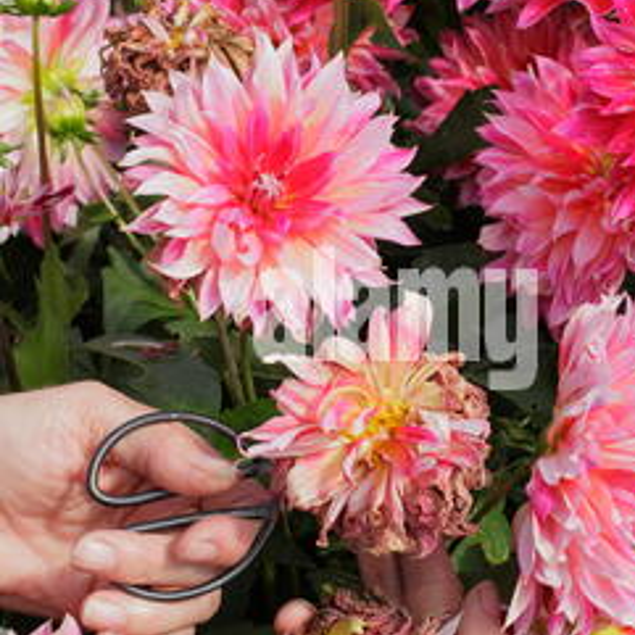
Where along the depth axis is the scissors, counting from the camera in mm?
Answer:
1024 mm.
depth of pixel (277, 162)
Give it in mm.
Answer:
1001 mm.
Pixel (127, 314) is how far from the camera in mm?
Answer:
1172 mm.
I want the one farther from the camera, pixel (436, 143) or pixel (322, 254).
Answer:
Pixel (436, 143).
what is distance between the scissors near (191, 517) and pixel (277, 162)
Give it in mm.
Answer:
152 mm.
